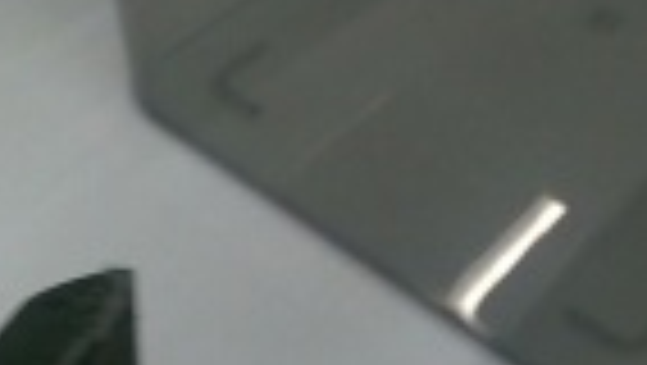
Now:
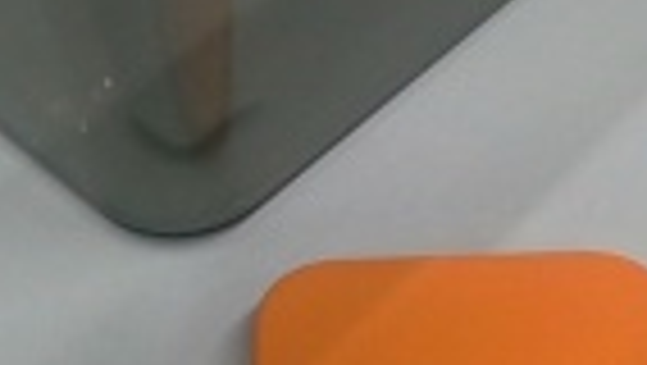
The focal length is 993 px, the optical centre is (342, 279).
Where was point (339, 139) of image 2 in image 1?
out of view
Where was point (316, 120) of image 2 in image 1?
out of view
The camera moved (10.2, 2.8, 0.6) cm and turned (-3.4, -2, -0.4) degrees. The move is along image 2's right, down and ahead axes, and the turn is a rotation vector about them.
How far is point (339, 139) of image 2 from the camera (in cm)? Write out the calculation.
In image 1: out of view, so can't triangulate
Estimated depth: about 20.8 cm
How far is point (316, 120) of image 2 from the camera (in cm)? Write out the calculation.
In image 1: out of view, so can't triangulate
Estimated depth: about 20.7 cm
